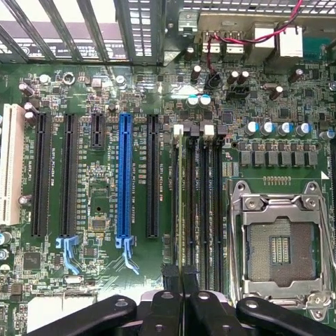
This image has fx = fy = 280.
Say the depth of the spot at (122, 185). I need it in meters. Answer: Approximately 0.200 meters
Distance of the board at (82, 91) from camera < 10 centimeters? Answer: No
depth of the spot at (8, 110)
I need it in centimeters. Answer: Approximately 19.5 centimeters
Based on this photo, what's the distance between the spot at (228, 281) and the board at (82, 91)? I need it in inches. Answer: Approximately 7.1 inches
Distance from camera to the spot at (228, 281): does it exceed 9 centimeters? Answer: Yes
